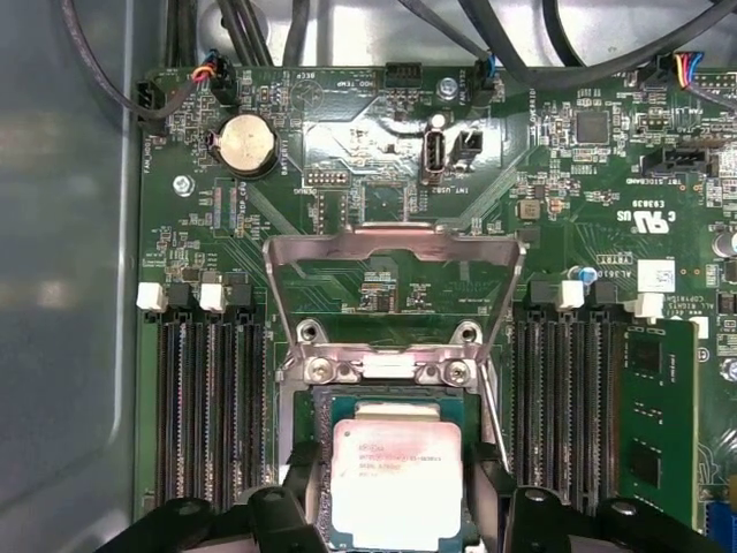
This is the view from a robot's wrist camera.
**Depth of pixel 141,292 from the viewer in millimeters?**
~145 mm

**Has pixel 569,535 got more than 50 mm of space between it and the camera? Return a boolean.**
True

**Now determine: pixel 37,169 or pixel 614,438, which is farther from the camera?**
Pixel 614,438

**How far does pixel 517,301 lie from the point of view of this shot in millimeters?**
~159 mm

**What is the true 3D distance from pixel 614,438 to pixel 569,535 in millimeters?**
~73 mm

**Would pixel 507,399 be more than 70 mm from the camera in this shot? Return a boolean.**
True

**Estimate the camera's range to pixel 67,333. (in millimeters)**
~131 mm

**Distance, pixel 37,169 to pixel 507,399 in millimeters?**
~157 mm

